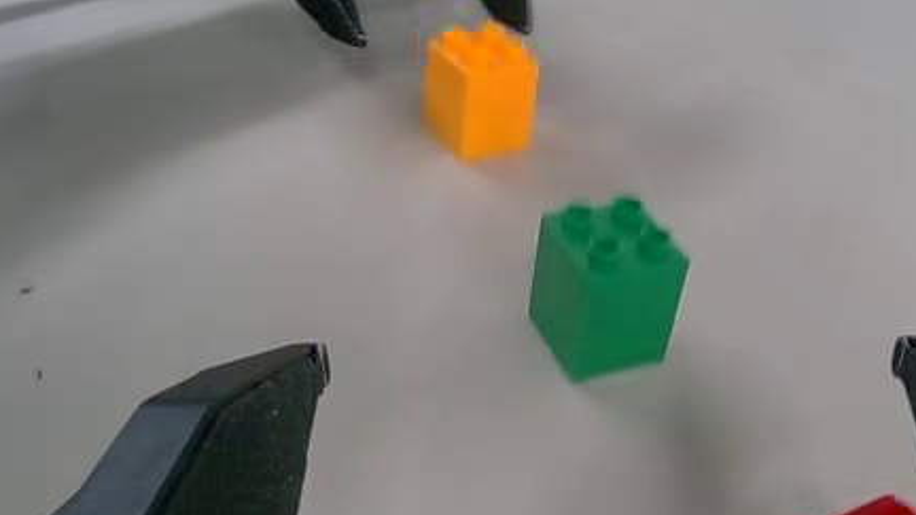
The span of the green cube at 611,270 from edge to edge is 4 cm.
